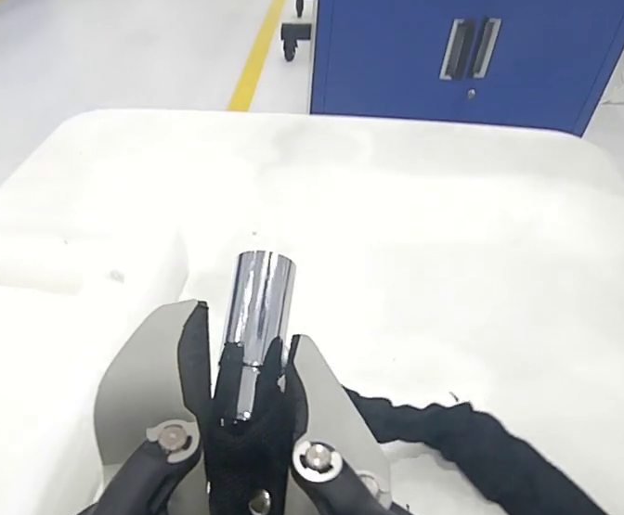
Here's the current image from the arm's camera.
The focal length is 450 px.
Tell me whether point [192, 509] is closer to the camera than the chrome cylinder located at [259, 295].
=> yes
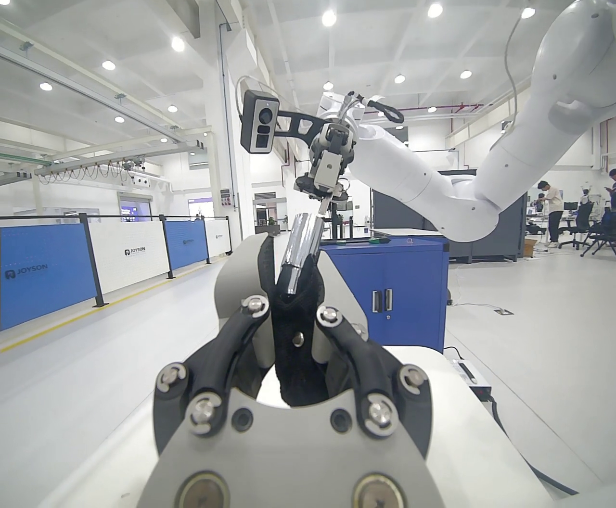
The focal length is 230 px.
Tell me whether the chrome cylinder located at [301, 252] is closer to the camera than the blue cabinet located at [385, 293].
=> yes
